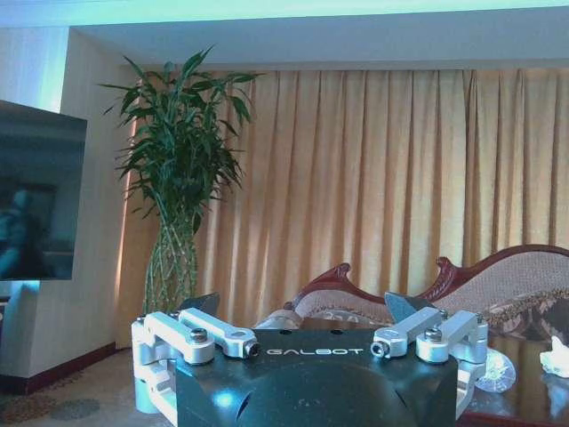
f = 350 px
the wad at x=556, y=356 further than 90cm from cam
no
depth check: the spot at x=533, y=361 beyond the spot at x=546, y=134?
no
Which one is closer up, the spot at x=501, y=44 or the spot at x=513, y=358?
the spot at x=513, y=358
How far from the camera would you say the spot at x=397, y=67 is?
259cm
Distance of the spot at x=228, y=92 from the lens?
284cm
